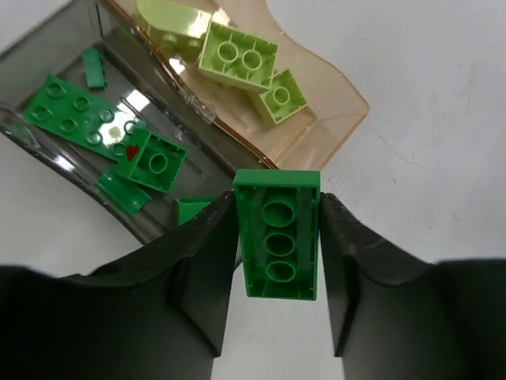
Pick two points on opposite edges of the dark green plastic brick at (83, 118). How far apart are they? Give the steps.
Actual span ≈ 3.1 cm
Endpoints: (72, 142), (94, 96)
Apparent span = √((94 − 72)² + (142 − 96)²) = 51 px
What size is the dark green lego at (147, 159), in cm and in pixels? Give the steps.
Actual span ≈ 3.5 cm
Endpoints: (126, 149), (177, 173)
Apparent span = √((177 − 126)² + (173 − 149)²) = 56 px
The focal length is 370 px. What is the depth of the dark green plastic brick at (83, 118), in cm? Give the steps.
Distance = focal length × actual span ÷ apparent span = 370 × 3.1 ÷ 51 = 22.5 cm
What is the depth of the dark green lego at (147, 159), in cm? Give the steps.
Distance = focal length × actual span ÷ apparent span = 370 × 3.5 ÷ 56 = 23.1 cm
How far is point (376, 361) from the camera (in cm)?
6.5
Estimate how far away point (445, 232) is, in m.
0.365
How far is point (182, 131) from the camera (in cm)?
26.2
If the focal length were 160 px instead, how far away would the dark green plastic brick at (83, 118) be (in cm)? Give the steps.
Distance = focal length × actual span ÷ apparent span = 160 × 3.1 ÷ 51 = 9.7 cm
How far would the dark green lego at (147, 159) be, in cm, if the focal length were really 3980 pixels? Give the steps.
Distance = focal length × actual span ÷ apparent span = 3980 × 3.5 ÷ 56 = 248.8 cm
